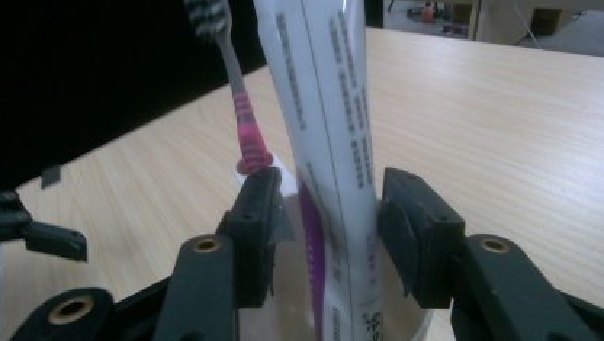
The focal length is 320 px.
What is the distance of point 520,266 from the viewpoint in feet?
0.205

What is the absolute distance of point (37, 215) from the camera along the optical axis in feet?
1.056

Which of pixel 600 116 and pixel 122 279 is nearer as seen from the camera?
pixel 122 279

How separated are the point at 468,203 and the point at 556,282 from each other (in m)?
0.070

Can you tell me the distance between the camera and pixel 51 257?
27.2 centimetres

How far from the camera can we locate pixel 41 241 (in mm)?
206

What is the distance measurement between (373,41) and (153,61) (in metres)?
0.333

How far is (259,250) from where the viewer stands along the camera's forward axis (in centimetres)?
7.3

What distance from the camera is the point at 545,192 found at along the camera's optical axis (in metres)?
0.225

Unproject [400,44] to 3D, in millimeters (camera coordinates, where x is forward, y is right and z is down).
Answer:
(471, 147, -189)

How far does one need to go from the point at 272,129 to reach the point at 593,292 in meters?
0.293

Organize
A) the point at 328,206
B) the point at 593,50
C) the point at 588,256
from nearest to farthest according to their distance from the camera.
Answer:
the point at 328,206, the point at 588,256, the point at 593,50

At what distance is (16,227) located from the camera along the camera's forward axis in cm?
20.4

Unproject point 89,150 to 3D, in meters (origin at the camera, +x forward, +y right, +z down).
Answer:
(0.432, -0.294, -0.028)

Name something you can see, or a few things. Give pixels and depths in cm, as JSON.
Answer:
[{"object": "toothpaste tube", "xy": [328, 106], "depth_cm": 9.6}]

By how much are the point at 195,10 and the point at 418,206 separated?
11.0cm

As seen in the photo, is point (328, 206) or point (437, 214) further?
point (328, 206)

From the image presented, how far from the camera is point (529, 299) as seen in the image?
0.054m
